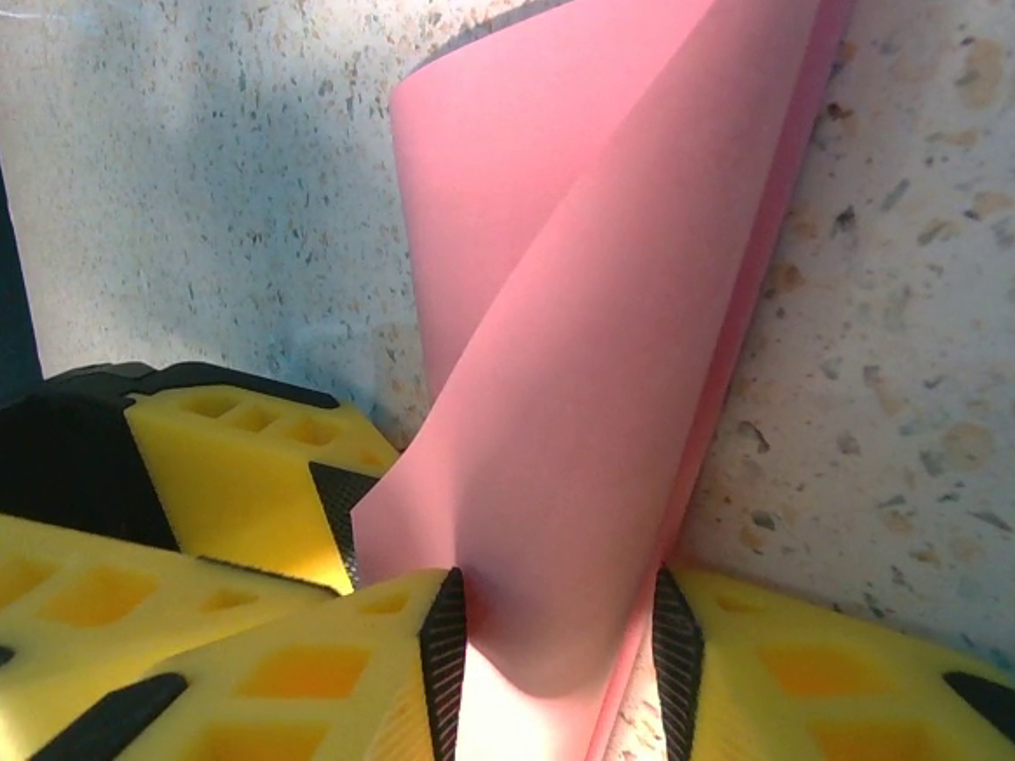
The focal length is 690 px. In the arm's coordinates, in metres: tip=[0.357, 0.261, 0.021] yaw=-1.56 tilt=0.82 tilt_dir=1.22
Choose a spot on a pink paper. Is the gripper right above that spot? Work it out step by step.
Pink paper: pixel (565, 489)
Spot straight below the gripper: (569, 598)
Error right in the image ≈ 0.000 m
Error up in the image ≈ 0.017 m
Image right, in the arm's axes = (cos(yaw), sin(yaw)) = (cos(-1.56), sin(-1.56)) = (0.011, -1.000)
Image up, in the arm's axes = (-sin(yaw), cos(yaw)) = (1.000, 0.011)
Move = error right × image right + error up × image up = 0.000 × (0.011, -1.000) + 0.017 × (1.000, 0.011) = (0.017, 0.000) m
Goal = tip + move = (0.357, 0.261) + (0.017, 0.000) = (0.374, 0.261) m
Distance to move = √(0.017² + 0.000²) = 0.017 m
Lined up (within 0.02 m)? 0.017 < 0.02, so yes
